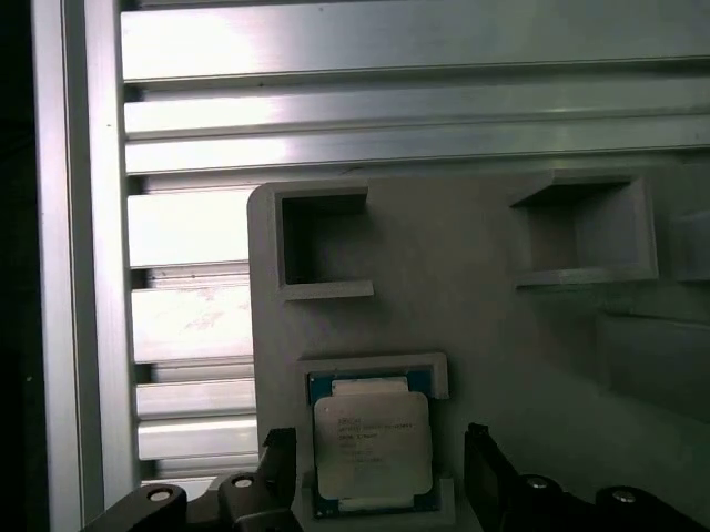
> In this picture, how far from the camera is the cpu at [372, 456]?
A) 0.096m
B) 0.161m
B)
> How far is the grey fixture block at [465, 287] from me, looking through this camera?
A) 0.181m
B) 0.379m
A)
> Give me the direct distance from the cpu at [372, 456] to the grey fixture block at [465, 287].
A) 0.033m
B) 0.075m
C) 0.050m
D) 0.113m
B)
> How far away from the viewer does the spot at [463, 371] sit?
A) 0.179m
B) 0.100m
C) 0.320m
A)
> Report the depth value at the spot at [639, 396].
A) 0.161m
B) 0.060m
C) 0.036m
D) 0.098m
A)
> Could you work out the distance between the spot at [250, 120] and the spot at [700, 283]?
A) 0.123m
B) 0.203m
C) 0.074m
B)
> How far back from the lens is the spot at [550, 469]?
A) 0.179m
B) 0.262m
C) 0.382m
A)
